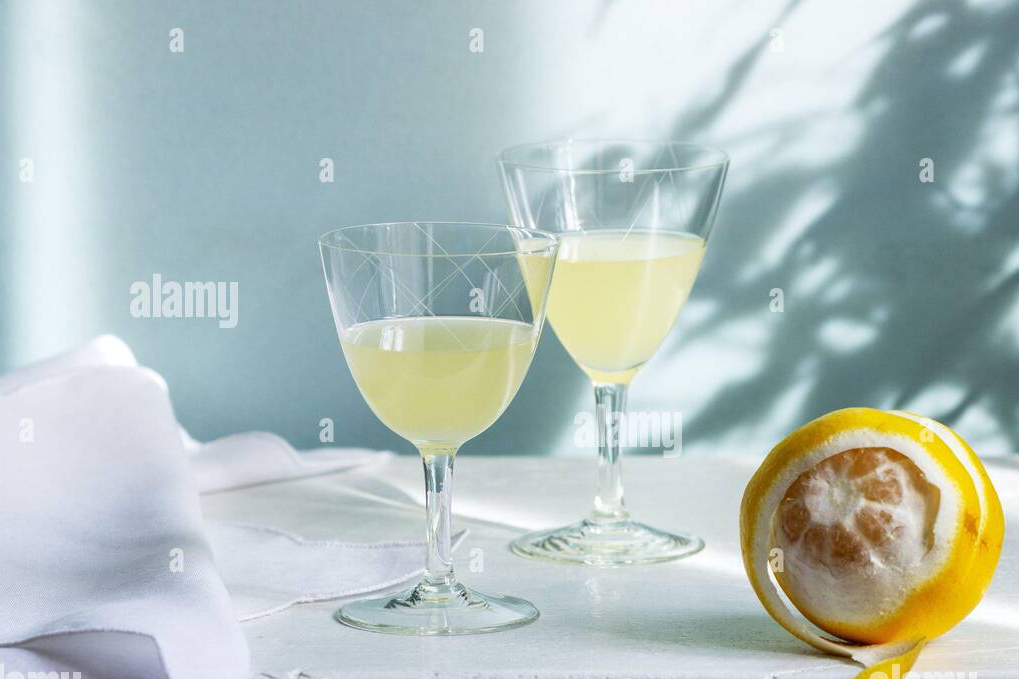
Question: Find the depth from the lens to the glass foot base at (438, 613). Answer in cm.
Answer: It's about 68.3 centimeters away.

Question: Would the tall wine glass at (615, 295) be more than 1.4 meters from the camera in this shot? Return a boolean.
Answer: false

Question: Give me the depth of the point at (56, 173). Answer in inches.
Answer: Close to 37.3 inches.

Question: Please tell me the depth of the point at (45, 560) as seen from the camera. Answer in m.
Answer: Looks like 0.696 meters.

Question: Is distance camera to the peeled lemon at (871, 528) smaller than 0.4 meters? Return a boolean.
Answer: false

